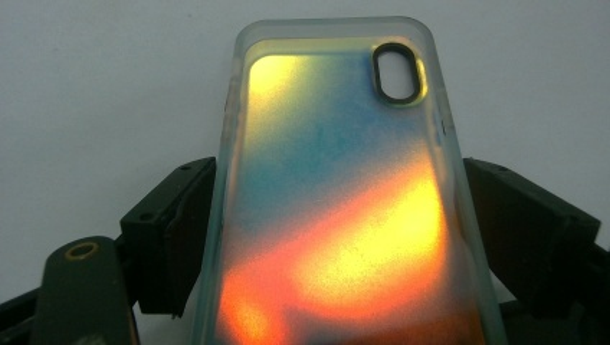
In camera coordinates, the iridescent phone case located at (338, 187) has a depth of 8.8 cm.
From the lens, the spot at (341, 171) is about 8.9 cm away.
Looking through the camera, the spot at (5, 194) is about 11.0 cm away.
The spot at (148, 289) is at a depth of 6.8 cm.
Comparing how far the spot at (292, 46) and the spot at (66, 48) are from the camera, the farther is the spot at (66, 48).
The spot at (504, 283) lies at roughly 7.9 cm from the camera.
The real-world distance between the spot at (5, 194) and the iridescent phone case located at (338, 187) is approximately 11.8 cm.
